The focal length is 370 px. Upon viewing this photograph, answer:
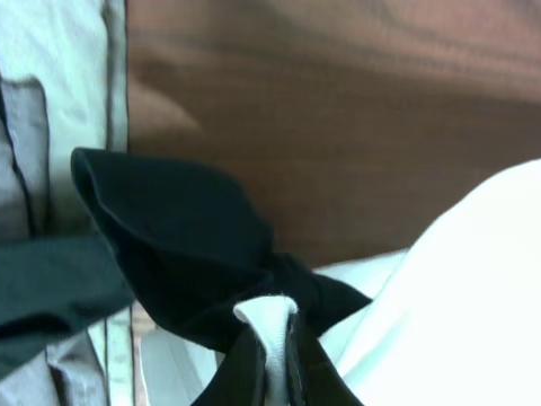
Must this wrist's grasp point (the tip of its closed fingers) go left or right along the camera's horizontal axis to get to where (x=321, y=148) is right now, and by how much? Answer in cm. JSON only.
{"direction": "right", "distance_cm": 3.4}

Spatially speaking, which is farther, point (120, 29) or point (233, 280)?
point (120, 29)

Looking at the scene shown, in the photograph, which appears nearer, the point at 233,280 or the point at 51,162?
the point at 233,280

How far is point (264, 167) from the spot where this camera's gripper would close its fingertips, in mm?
163

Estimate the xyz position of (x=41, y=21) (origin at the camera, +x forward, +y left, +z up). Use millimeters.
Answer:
(203, 127, 100)

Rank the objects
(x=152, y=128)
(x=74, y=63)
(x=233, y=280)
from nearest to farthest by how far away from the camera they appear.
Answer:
(x=233, y=280), (x=74, y=63), (x=152, y=128)

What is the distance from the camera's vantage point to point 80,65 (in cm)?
20.9

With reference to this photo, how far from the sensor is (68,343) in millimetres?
230

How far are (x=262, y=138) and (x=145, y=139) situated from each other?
76 mm

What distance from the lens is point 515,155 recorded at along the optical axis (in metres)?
0.255

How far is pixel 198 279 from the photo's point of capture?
0.155 meters

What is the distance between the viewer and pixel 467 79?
24.6 cm

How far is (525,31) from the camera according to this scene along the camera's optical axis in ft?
0.797

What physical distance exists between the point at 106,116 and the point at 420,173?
0.682ft

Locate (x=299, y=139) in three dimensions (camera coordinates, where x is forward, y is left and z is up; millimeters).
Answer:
(246, -19, 43)

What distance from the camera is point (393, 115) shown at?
0.810 feet

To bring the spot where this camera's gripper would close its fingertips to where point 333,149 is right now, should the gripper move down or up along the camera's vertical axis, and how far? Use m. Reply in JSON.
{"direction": "up", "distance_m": 0.070}

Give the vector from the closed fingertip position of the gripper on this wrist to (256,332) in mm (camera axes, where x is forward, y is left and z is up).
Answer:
(-15, 4, 5)

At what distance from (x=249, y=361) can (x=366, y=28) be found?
0.233 m

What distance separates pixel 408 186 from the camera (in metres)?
0.254

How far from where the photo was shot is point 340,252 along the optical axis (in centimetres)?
25.9

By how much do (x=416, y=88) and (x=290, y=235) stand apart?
13.1 centimetres

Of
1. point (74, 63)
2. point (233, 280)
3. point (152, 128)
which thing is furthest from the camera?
point (152, 128)

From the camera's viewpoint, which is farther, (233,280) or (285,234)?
(285,234)

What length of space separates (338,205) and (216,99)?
0.109m

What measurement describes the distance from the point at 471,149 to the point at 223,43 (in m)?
0.184

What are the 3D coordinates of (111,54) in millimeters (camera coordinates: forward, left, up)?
(222, 97, 90)
